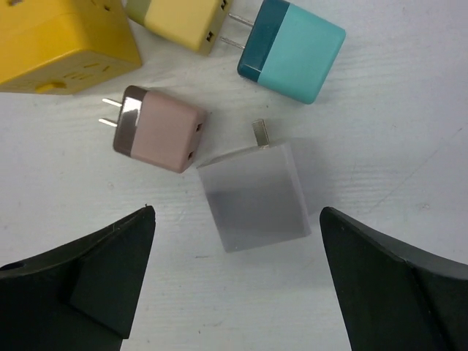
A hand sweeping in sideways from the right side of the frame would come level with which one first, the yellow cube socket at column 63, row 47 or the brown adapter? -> The brown adapter.
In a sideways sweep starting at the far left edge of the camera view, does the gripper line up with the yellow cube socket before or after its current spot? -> Before.
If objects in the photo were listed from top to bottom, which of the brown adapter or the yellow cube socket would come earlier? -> The yellow cube socket.
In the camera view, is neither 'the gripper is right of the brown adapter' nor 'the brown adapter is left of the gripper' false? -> Yes.
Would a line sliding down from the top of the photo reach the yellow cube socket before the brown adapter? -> Yes.
